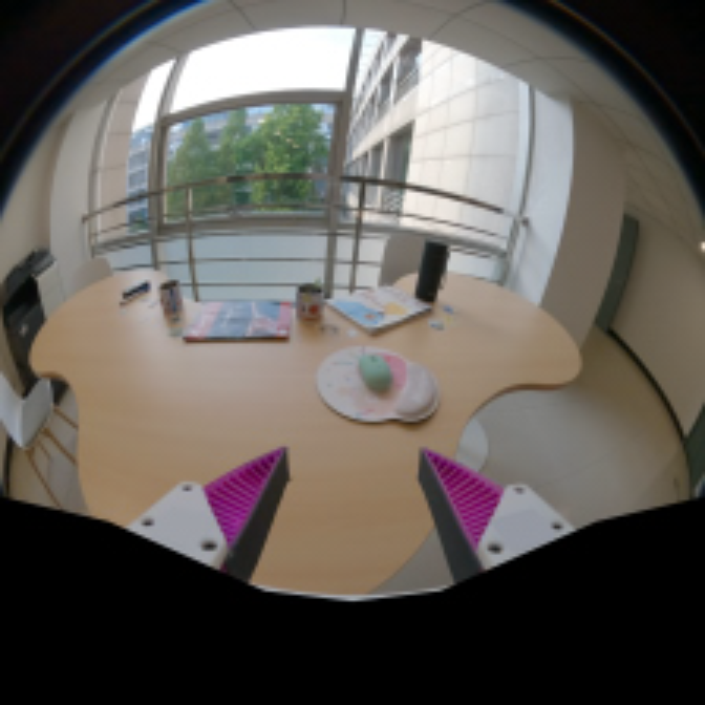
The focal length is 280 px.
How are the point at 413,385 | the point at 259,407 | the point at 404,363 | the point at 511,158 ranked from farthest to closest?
the point at 511,158, the point at 404,363, the point at 413,385, the point at 259,407

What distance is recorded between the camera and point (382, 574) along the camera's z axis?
10.20 inches

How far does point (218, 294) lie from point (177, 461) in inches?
79.16

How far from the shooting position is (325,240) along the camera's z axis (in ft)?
6.296

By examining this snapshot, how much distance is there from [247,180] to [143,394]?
69.45 inches

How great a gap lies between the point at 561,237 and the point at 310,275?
197.7 centimetres

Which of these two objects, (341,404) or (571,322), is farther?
(571,322)

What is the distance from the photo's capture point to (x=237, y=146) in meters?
1.432

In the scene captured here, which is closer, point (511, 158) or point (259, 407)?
point (259, 407)

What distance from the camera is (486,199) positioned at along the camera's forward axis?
2.175 meters

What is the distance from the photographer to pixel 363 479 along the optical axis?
1.245 feet

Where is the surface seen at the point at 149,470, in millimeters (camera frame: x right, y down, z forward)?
(-329, 192, 318)

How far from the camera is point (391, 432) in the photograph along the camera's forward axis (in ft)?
1.508

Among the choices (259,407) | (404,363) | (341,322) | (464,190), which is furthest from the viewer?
(464,190)

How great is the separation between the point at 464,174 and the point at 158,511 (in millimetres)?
3268

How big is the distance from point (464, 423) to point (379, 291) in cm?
56.7

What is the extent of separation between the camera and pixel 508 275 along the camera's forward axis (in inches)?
83.73

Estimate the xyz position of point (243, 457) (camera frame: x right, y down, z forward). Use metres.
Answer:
(-0.170, 0.166, 0.383)

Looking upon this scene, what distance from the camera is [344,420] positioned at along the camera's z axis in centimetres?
47.3

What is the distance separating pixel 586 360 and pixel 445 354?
8.109 feet

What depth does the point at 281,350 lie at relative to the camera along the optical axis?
0.614 m

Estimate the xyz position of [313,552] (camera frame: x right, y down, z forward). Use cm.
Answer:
(-5.1, 25.6, 27.9)

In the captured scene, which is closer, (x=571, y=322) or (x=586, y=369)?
(x=571, y=322)
